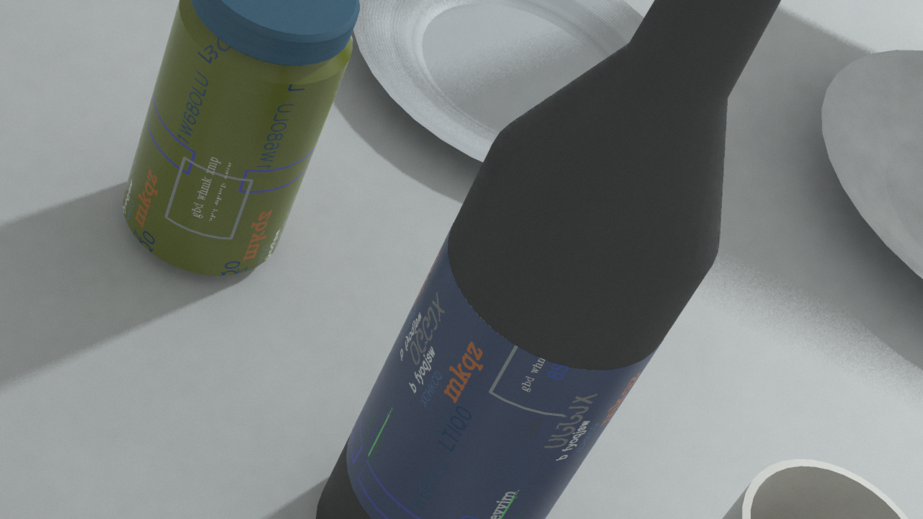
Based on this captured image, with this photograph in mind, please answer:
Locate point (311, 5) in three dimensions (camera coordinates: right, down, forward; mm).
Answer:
(-55, -93, 604)

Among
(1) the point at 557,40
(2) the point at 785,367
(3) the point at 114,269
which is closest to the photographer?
(3) the point at 114,269

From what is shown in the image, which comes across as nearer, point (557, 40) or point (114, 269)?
point (114, 269)

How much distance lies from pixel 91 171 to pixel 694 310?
11.04 inches

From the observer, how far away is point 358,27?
2.628 feet

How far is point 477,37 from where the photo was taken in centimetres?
84.8

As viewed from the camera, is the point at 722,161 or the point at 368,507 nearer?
the point at 722,161

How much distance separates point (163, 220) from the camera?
655 millimetres

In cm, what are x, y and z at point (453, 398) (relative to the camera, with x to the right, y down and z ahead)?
(-0.2, 4.4, 52.1)

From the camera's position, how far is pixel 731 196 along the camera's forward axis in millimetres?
837

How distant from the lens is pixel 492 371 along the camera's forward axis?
50.6 cm

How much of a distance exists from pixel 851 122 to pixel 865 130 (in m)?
0.013

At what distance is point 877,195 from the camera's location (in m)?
0.867

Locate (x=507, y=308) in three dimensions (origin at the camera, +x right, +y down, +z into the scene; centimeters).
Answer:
(1.4, 1.4, 49.0)

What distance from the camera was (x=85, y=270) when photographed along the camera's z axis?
2.159ft

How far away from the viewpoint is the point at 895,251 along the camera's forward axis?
0.810m

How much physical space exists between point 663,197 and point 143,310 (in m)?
0.266

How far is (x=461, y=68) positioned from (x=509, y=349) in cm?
34.9

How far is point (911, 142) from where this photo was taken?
92.0cm

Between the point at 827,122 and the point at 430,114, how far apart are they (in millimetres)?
225

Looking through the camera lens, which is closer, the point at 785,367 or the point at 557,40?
the point at 785,367

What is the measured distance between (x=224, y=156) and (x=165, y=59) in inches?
1.70

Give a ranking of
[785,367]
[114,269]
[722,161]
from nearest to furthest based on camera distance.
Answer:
[722,161] → [114,269] → [785,367]
